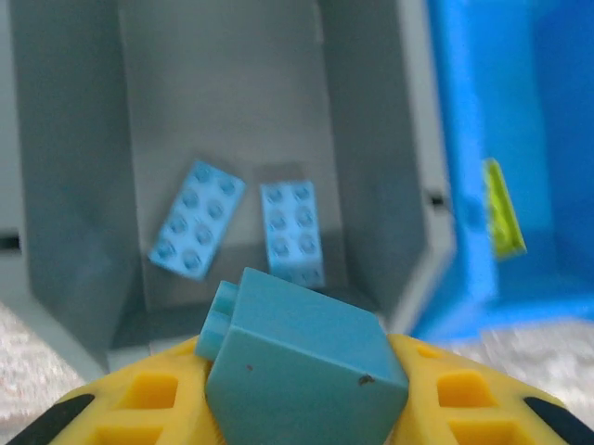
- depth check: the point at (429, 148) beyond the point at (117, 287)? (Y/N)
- N
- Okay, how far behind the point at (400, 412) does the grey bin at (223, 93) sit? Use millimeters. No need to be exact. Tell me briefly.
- Close to 178mm.
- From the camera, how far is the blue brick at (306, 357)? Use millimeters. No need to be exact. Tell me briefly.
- Roughly 65mm.
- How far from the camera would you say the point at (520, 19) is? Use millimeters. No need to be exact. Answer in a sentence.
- The point at (520, 19) sits about 268mm away.
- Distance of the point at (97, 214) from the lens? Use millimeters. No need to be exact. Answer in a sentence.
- That's 167mm.
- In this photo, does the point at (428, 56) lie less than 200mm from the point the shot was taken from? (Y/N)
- Y
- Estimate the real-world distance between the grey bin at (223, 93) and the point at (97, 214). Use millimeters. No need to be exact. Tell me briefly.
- 114mm or so.
